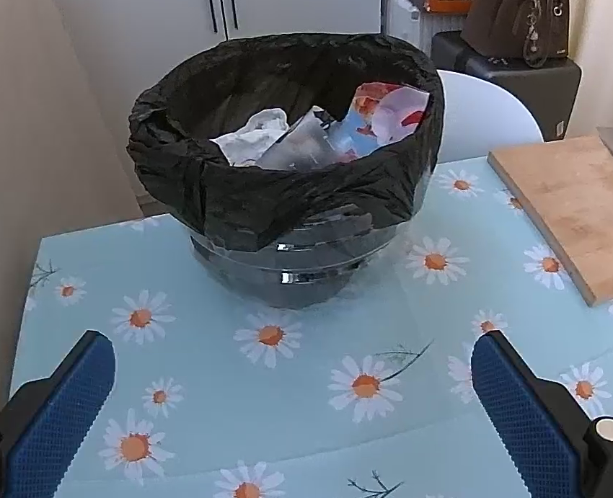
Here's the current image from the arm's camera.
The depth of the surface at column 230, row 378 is 37.3 cm.
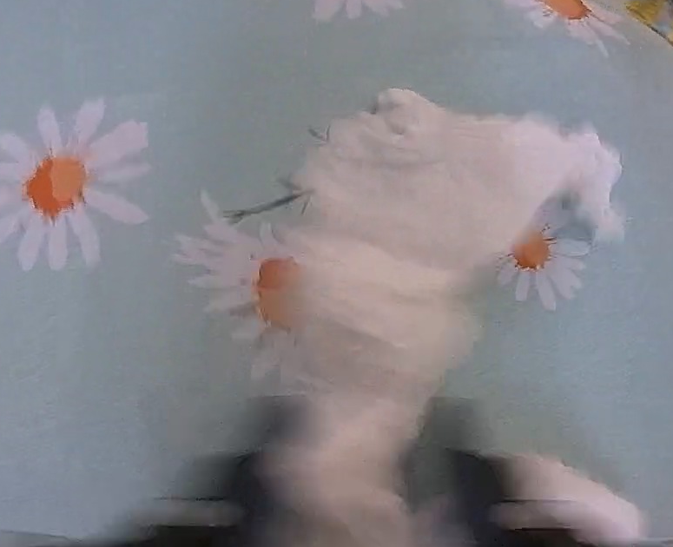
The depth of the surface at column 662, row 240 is 16.8 cm.
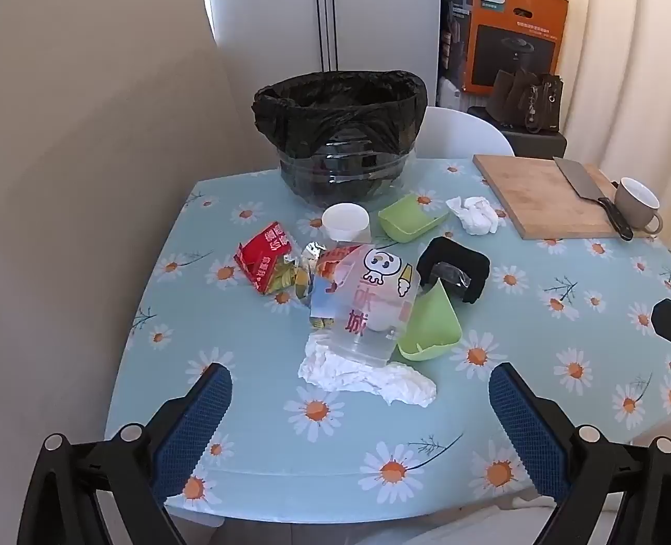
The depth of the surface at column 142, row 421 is 29.4 cm.
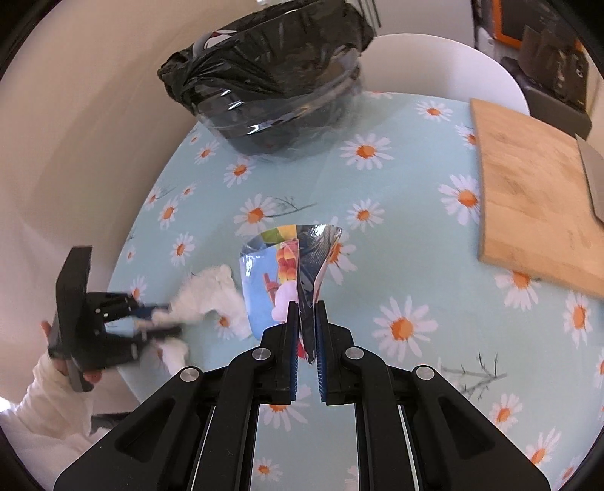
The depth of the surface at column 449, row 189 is 20.1 cm.
